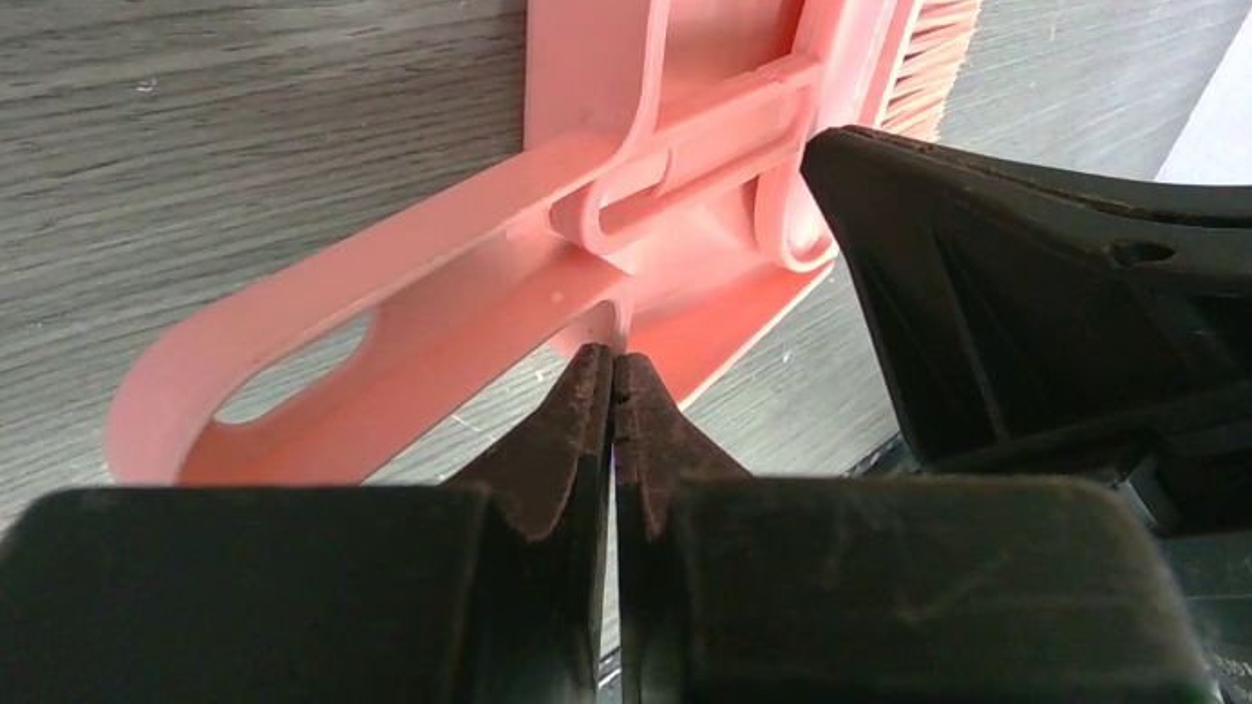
### open gripper how much for the thin pink handle at column 471, row 283?
[a] 1.1 in
[b] 1.8 in
[a] 1.1 in

### Actual length of the thin pink handle at column 471, row 283, please.
[a] 2.9 in
[b] 7.7 in
[c] 1.7 in
[d] 4.7 in
[a] 2.9 in

### So how far away from us is the thin pink handle at column 471, row 283 in this picture?
[a] 2.4 in
[b] 4.7 in
[b] 4.7 in

